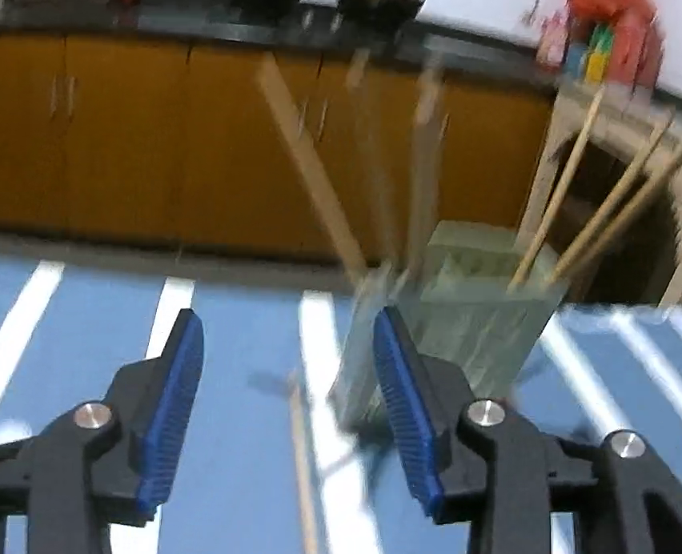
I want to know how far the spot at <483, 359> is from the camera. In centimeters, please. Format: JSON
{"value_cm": 32.5}
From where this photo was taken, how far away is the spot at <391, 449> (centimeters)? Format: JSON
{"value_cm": 34.8}
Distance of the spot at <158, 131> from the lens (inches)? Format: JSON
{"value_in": 52.3}
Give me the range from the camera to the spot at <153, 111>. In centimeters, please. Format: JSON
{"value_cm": 129.2}
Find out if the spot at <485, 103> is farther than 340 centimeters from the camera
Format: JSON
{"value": false}
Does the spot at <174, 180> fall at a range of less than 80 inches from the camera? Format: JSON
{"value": true}
